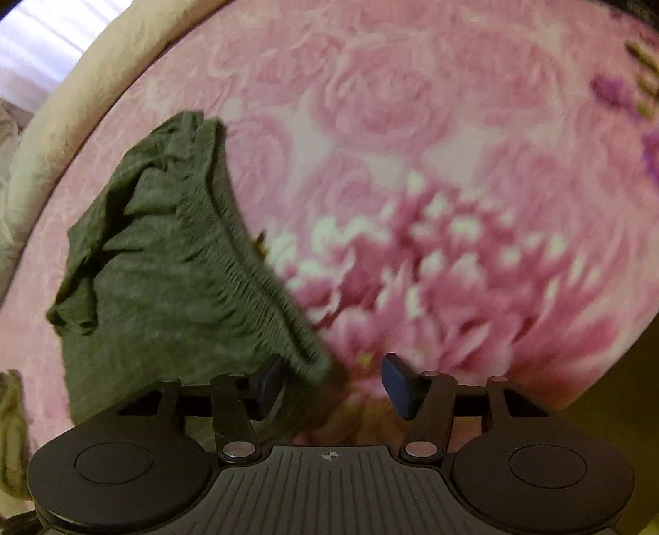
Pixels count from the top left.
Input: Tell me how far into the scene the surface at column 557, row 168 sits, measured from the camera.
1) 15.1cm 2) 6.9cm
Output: 1
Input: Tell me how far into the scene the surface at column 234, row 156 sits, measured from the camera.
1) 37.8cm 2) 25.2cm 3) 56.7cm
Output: 2
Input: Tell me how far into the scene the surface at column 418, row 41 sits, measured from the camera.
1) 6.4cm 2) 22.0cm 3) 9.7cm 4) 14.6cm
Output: 2
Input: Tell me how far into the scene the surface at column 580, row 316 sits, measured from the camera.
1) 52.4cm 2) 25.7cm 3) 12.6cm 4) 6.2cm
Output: 3
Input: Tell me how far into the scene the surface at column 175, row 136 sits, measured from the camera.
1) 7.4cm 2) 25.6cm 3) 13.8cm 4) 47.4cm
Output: 2
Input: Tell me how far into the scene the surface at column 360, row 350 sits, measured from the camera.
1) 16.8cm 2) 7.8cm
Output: 1
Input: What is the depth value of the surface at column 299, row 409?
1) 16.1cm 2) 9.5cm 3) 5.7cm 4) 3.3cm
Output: 1
